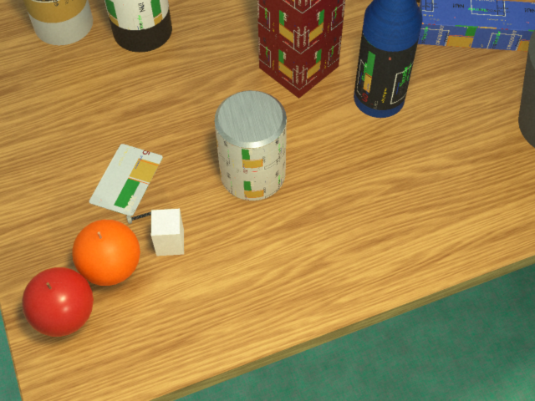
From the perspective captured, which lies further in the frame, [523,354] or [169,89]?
[523,354]

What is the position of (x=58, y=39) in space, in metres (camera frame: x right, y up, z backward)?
(-0.263, 0.203, -1.005)

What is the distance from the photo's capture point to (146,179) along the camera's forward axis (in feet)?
2.975

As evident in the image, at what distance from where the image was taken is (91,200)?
892 millimetres

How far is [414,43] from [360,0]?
0.723 feet

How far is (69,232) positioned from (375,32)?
1.289 feet

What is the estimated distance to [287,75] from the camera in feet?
3.118

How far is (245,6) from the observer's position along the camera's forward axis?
1046mm

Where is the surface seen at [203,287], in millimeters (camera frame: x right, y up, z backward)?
(-67, -92, -837)

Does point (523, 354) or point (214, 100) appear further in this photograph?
point (523, 354)

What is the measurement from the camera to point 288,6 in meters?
0.853

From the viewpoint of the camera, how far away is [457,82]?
97.7cm

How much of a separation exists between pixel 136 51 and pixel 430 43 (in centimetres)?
37.0

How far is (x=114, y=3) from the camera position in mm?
941

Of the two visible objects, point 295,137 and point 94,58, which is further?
point 94,58

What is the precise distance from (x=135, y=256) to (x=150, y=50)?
0.314m

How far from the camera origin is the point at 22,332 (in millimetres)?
813
